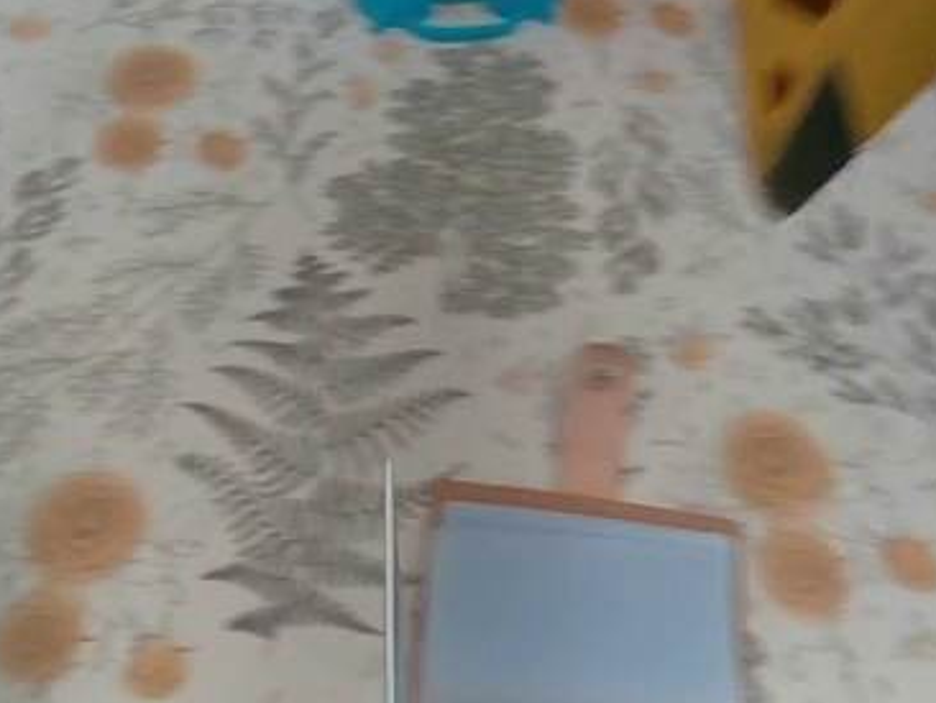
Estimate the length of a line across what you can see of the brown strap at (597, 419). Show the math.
True span ≈ 2.4 cm
Edge pixels: (563, 414), (628, 424)
Span in pixels = √((628 - 563)² + (424 - 414)²) = 66 px
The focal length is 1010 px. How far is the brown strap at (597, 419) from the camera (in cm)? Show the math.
Depth = focal length × true span / span in pixels = 1010 × 2.4 / 66 = 36.7 cm
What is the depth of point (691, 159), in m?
0.422
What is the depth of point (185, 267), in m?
0.389
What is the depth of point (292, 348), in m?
0.372
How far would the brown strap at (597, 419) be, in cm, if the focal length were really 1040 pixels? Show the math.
Depth = focal length × true span / span in pixels = 1040 × 2.4 / 66 = 37.8 cm
